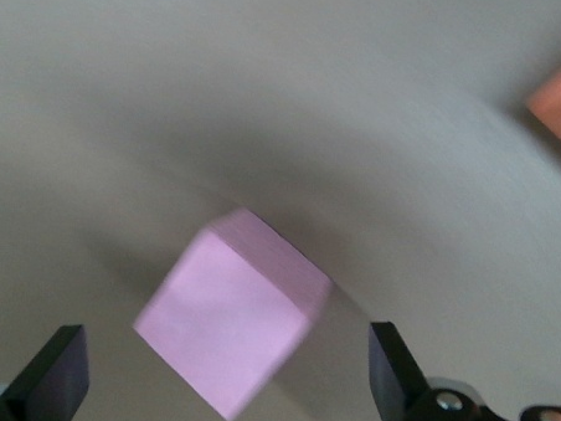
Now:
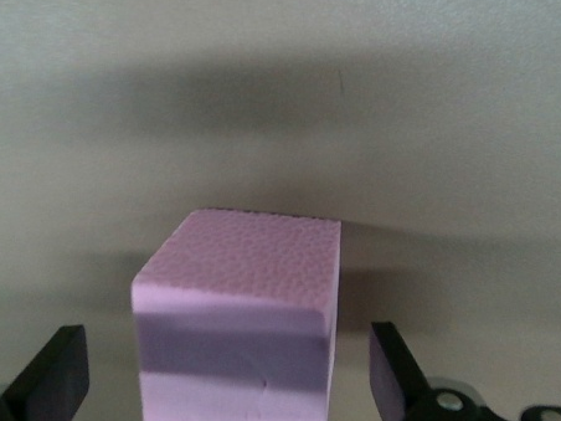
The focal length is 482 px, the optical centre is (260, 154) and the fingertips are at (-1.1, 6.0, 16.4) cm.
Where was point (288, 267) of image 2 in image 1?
[293, 280]
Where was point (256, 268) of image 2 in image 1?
[274, 268]
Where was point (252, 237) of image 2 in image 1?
[275, 249]
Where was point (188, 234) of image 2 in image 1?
[238, 217]
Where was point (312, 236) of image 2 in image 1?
[311, 274]
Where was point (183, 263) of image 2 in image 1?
[233, 235]
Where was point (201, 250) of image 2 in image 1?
[245, 234]
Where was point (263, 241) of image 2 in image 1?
[281, 255]
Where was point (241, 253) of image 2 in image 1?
[267, 254]
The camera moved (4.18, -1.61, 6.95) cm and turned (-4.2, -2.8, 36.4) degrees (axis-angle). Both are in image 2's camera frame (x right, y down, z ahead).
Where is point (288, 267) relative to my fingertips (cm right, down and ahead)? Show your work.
Same point in image 1: (293, 280)
Lens distortion: small
Without the rotation = (293, 280) rotated by (4.2, 2.8, -36.4) degrees = (372, 195)
Parallax in x = 372 - 288 = 84 px
Pixels from centre = 372 - 260 = 112 px
Depth = (focal length × move right - pixels from centre × move ahead) / parallax = (482 × 4.18 - 112 × 6.95) / 84 = (2014.76 - 778.4) / 84 = 1236.36 / 84 = 14.7 cm
Right of the camera = (x - centre x) × depth / focal length = (288 - 260) × 14.7 / 482 = 0.9 cm
Down from the camera = (y - centre y) × depth / focal length = (267 - 154) × 14.7 / 482 = 3.4 cm
From the fingertips = (right, down, depth) - fingertips = (0.9, 3.4, 14.7) - (-1.1, 6.0, 16.4) = (2.0, -2.6, -1.7) cm
Between the fingers? no
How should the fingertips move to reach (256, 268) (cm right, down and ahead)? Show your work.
Same point in image 1: (274, 268)
Lens distortion: small
Without the rotation = (274, 268) rotated by (4.2, 2.8, -36.4) degrees = (350, 197)
Parallax in x = 350 - 256 = 94 px
Pixels from centre = 350 - 260 = 90 px
Depth = (focal length × move right - pixels from centre × move ahead) / parallax = (482 × 4.18 - 90 × 6.95) / 94 = (2014.76 - 625.5) / 94 = 1389.26 / 94 = 14.8 cm
Right of the camera = (x - centre x) × depth / focal length = (256 - 260) × 14.8 / 482 = -0.1 cm
Down from the camera = (y - centre y) × depth / focal length = (268 - 154) × 14.8 / 482 = 3.5 cm
From the fingertips = (right, down, depth) - fingertips = (-0.1, 3.5, 14.8) - (-1.1, 6.0, 16.4) = (1.0, -2.5, -1.6) cm
Between the fingers? no
